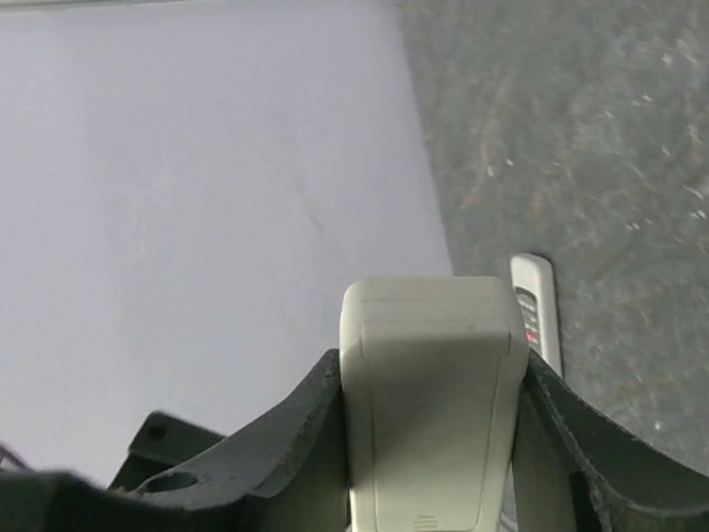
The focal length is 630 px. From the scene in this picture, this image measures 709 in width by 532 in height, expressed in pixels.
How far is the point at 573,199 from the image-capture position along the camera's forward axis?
0.44 meters

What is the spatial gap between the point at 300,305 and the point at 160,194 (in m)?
0.21

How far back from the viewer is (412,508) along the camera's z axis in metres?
0.14

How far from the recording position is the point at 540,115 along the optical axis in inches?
18.34

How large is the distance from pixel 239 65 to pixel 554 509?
820mm

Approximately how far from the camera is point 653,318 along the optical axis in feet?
1.20

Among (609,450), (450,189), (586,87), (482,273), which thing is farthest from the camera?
(450,189)

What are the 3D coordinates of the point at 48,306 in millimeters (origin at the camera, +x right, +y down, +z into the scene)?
(-346, 48, 769)

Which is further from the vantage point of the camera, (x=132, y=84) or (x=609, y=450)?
(x=132, y=84)

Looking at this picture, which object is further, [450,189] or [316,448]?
[450,189]

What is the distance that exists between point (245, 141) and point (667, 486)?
795 millimetres

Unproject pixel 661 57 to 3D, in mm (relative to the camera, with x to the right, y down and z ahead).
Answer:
(165, -112, 320)

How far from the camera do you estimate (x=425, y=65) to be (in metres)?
0.71

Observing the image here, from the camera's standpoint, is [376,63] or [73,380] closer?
[73,380]

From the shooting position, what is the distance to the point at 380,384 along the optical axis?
0.392ft

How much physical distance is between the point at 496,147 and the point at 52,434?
1.931 feet

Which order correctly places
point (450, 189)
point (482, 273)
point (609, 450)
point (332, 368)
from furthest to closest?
point (450, 189) > point (482, 273) > point (332, 368) > point (609, 450)

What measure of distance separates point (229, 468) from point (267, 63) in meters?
0.81

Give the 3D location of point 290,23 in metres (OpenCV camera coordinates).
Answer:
(-0.079, -0.315, 0.846)

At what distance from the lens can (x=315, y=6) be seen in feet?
2.80

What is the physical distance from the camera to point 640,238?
0.37 metres

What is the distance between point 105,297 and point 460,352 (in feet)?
2.40

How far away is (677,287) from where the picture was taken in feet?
1.11
